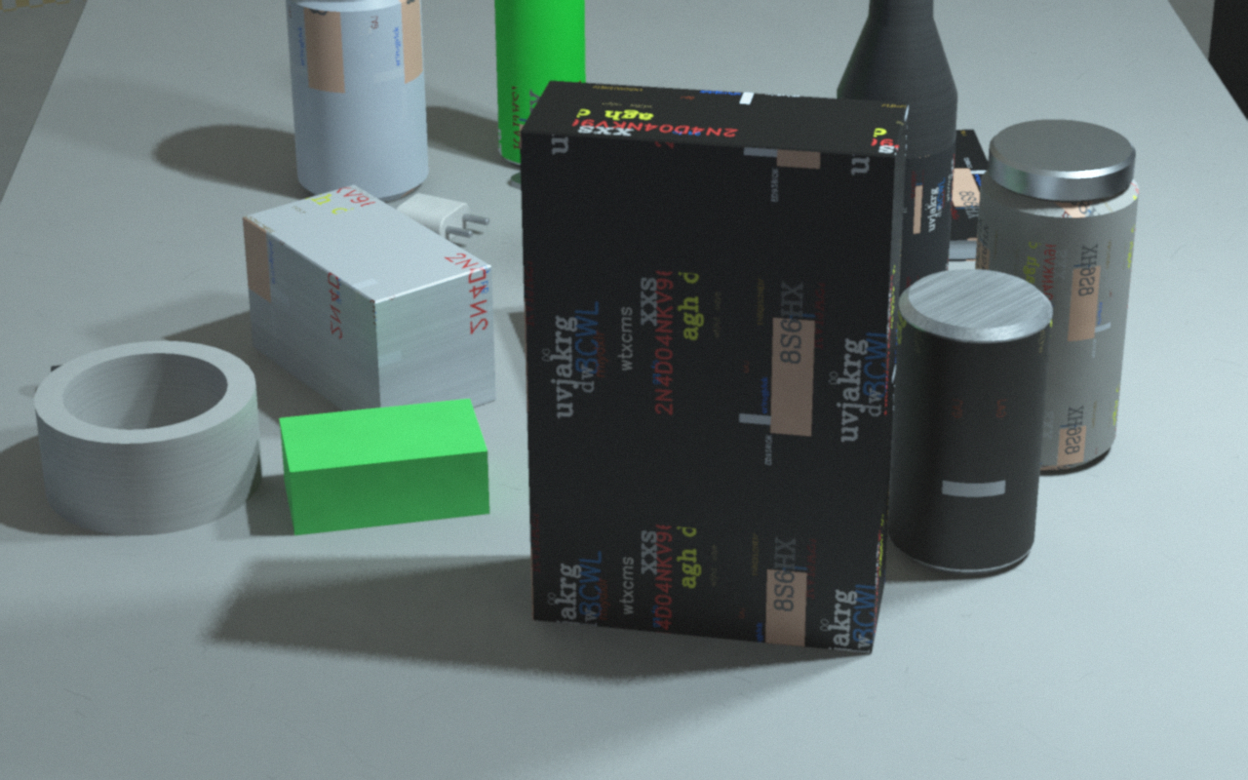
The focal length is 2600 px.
In this image, the depth of the jar at 1072,256 is roughly 1174 mm.
The charger at 441,215 appears at a camera distance of 1457 mm.
The z-distance from the camera to the box at 711,359 is 1045 mm.
